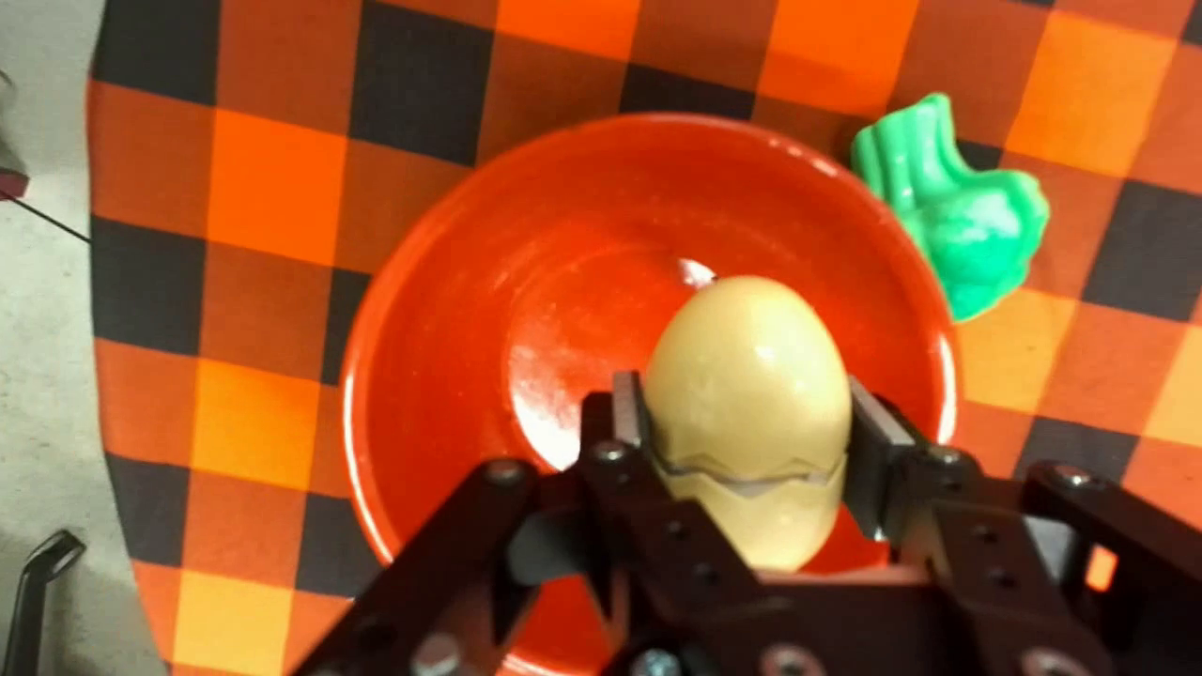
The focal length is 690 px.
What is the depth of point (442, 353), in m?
0.212
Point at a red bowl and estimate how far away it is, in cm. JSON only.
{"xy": [452, 328], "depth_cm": 20.9}
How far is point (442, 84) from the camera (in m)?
0.213
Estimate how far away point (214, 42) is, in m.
0.209
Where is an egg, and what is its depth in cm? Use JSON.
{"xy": [749, 391], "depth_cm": 13.5}
